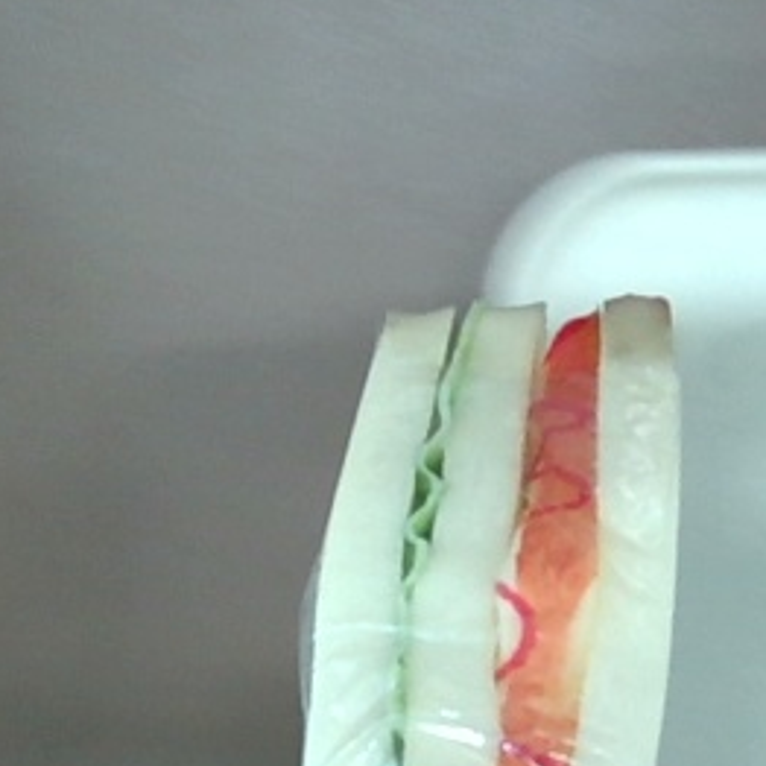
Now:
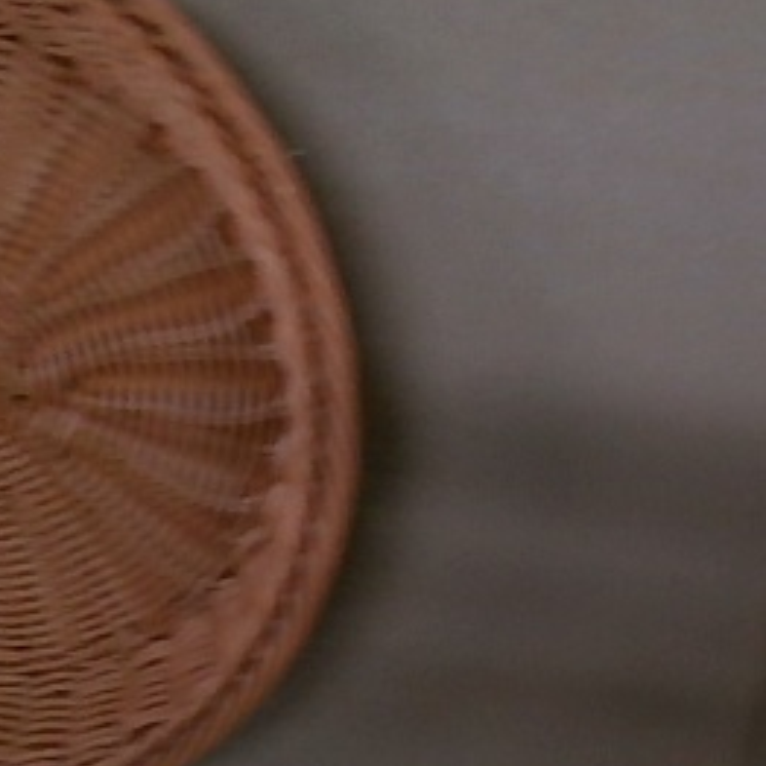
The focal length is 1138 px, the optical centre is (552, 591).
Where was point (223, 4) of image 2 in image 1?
out of view
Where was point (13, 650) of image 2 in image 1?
out of view
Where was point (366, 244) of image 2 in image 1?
out of view
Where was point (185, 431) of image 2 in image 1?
out of view
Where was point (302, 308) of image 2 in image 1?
out of view
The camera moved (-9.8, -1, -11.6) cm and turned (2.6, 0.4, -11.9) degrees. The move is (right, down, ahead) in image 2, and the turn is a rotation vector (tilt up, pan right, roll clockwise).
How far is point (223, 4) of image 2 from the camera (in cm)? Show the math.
In image 1: out of view, so can't triangulate
Estimated depth ≈ 36.0 cm
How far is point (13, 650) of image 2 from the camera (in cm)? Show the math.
In image 1: out of view, so can't triangulate
Estimated depth ≈ 41.8 cm
